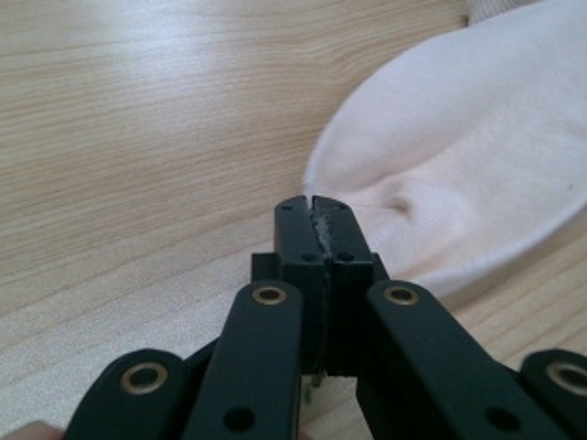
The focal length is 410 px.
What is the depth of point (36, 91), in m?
0.131
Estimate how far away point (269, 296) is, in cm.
7.7
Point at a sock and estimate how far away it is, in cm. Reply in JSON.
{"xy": [475, 143], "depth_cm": 13.2}
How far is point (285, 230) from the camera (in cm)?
9.0
